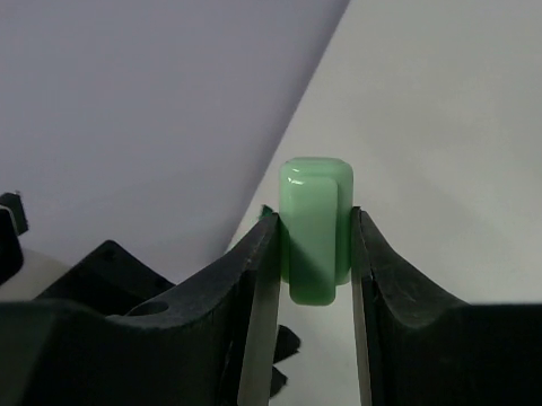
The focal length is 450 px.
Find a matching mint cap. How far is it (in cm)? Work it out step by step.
Position in the image: (316, 230)
Opposite edges: (316, 157), (316, 306)
Size in pixels = 306 − 157 = 149 px
True size ≈ 4.8 cm
Distance = focal length × true size / size in pixels = 450 × 4.8 / 149 = 14.5 cm
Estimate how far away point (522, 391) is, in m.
0.030
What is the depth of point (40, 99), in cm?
53.7
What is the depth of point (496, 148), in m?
0.340
